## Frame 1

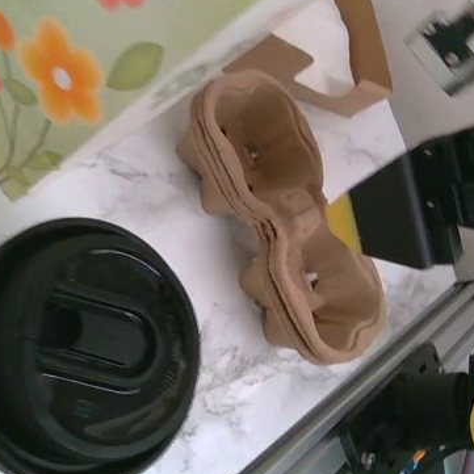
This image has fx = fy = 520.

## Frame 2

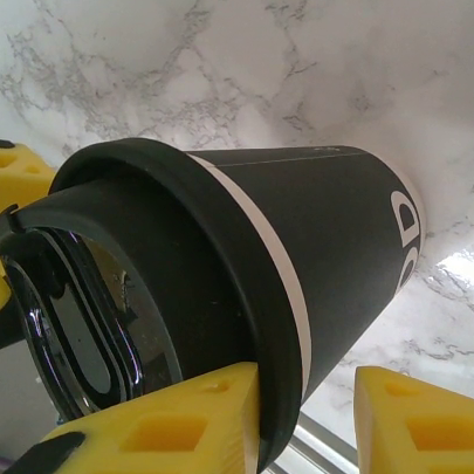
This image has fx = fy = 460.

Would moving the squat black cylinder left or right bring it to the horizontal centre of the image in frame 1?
right

